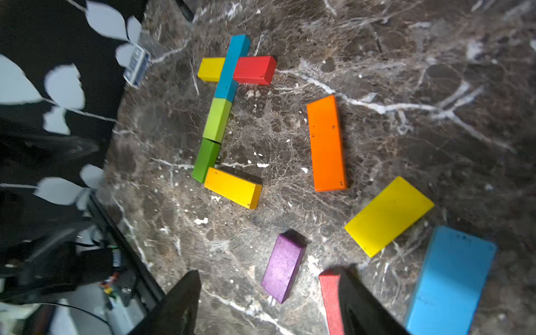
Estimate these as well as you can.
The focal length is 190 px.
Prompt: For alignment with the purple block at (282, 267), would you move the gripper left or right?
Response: For the purple block at (282, 267), it's right.

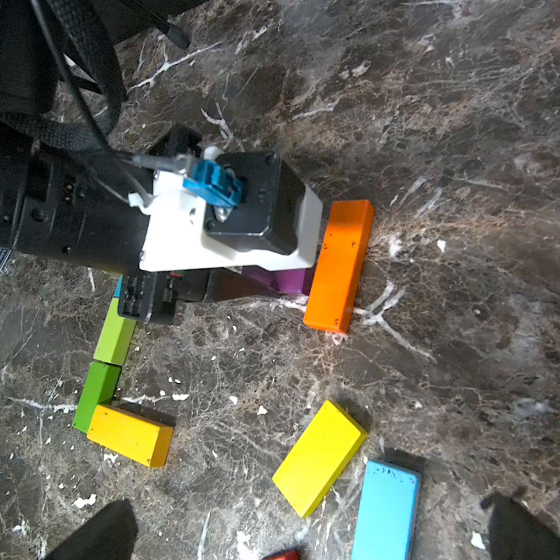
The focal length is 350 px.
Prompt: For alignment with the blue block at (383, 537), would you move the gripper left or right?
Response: For the blue block at (383, 537), it's right.

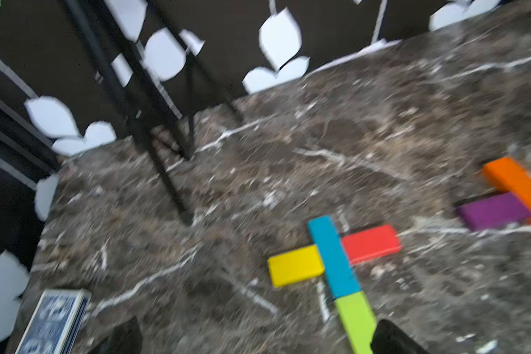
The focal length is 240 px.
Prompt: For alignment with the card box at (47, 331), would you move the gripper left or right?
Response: For the card box at (47, 331), it's left.

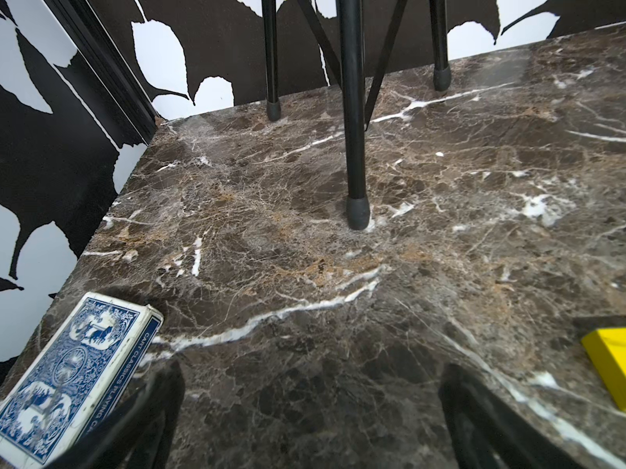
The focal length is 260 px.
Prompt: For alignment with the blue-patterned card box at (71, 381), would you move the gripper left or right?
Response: For the blue-patterned card box at (71, 381), it's left.

